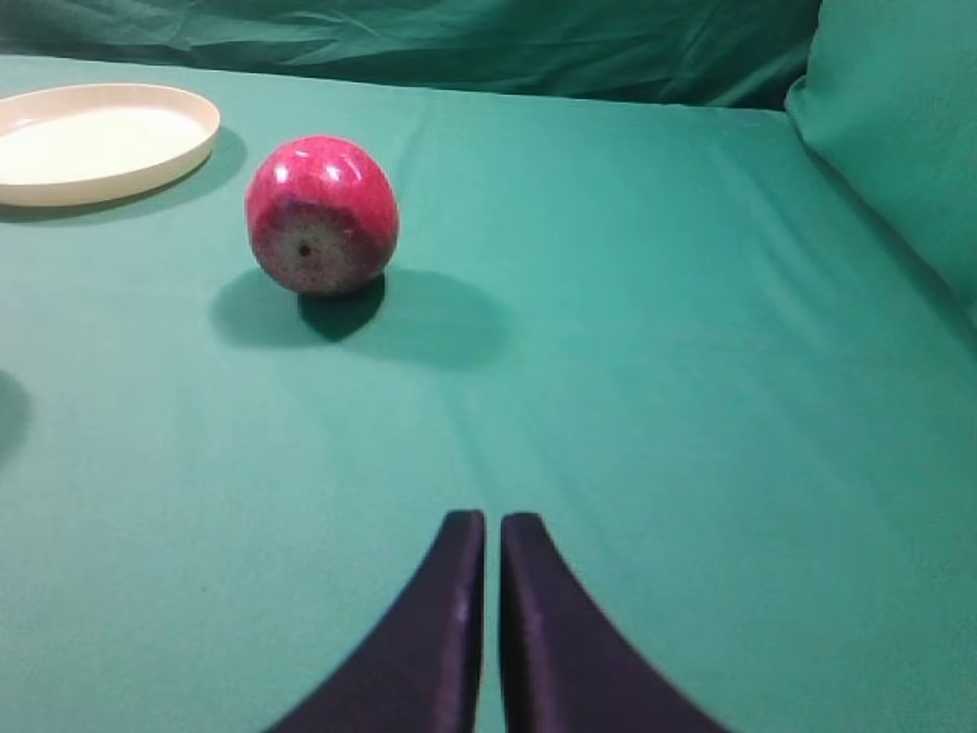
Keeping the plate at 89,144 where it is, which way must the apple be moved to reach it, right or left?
left
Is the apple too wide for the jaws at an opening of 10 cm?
nope
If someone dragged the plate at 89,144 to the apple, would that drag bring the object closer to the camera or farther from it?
closer
